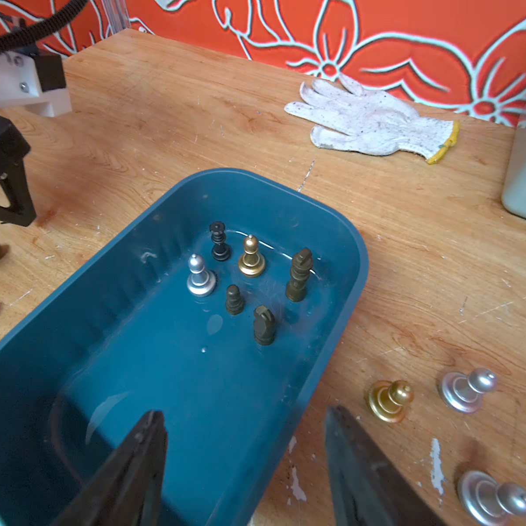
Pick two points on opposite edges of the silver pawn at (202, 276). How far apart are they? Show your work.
Real size: about 3.3 cm
Edge pixels: (201, 296), (203, 259)
Size in the image = sqrt((203 - 201)^2 + (296 - 259)^2) = 37 px
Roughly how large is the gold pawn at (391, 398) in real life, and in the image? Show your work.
Real size: about 2.8 cm
Edge pixels: (369, 388), (407, 406)
Size in the image = sqrt((407 - 369)^2 + (406 - 388)^2) = 42 px
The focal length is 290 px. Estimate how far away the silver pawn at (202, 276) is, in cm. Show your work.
Distance from the camera = focal length * real size / size in the image = 290 * 3.3 / 37 = 25.9 cm
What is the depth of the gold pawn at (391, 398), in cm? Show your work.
Distance from the camera = focal length * real size / size in the image = 290 * 2.8 / 42 = 19.3 cm
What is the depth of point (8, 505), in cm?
13.8
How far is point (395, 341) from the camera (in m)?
0.234
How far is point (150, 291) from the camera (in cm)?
26.2
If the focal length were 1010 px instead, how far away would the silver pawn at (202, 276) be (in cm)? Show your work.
Distance from the camera = focal length * real size / size in the image = 1010 * 3.3 / 37 = 90.1 cm
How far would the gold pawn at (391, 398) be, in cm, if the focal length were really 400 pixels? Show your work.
Distance from the camera = focal length * real size / size in the image = 400 * 2.8 / 42 = 26.7 cm
